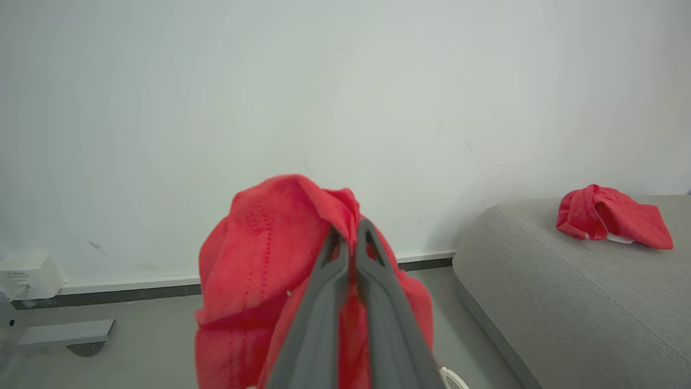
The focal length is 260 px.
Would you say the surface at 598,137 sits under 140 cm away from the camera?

Yes

